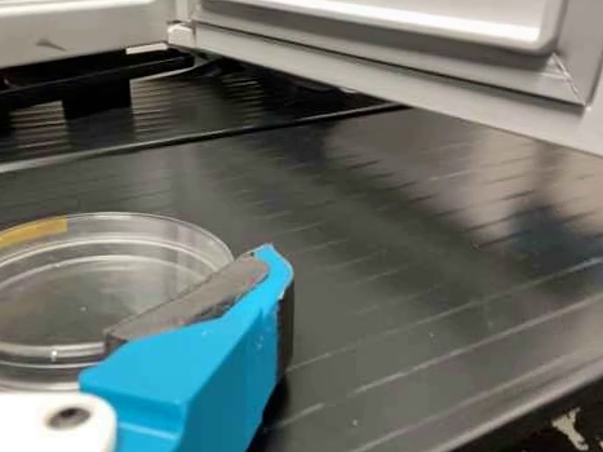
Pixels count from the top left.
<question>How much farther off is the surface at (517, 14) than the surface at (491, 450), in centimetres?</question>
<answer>9.1 centimeters</answer>
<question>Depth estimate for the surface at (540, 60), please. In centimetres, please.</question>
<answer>24.9 centimeters</answer>
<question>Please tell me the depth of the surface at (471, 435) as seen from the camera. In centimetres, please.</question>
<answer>15.1 centimeters</answer>
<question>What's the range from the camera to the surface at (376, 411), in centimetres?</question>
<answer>15.8 centimeters</answer>
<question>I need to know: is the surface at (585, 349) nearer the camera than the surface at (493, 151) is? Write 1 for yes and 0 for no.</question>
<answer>1</answer>
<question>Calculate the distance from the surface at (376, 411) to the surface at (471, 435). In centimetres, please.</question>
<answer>2.4 centimeters</answer>
